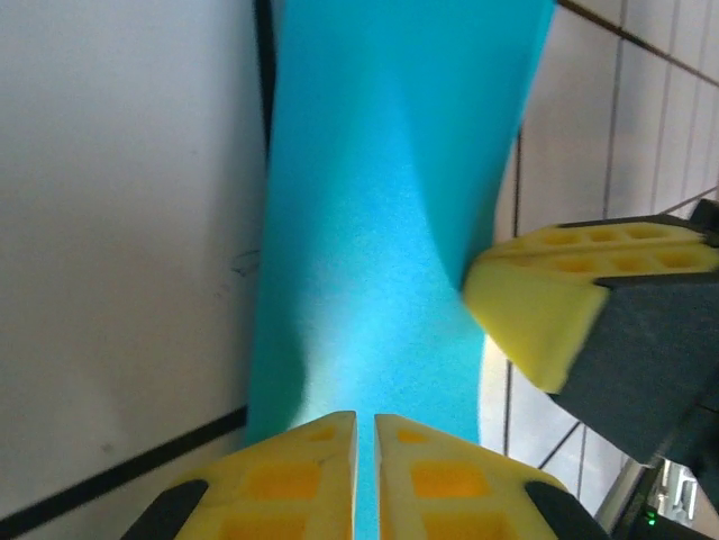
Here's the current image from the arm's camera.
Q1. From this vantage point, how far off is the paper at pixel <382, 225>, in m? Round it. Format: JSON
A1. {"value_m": 0.11}

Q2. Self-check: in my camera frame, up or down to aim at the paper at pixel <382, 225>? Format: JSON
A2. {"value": "up"}

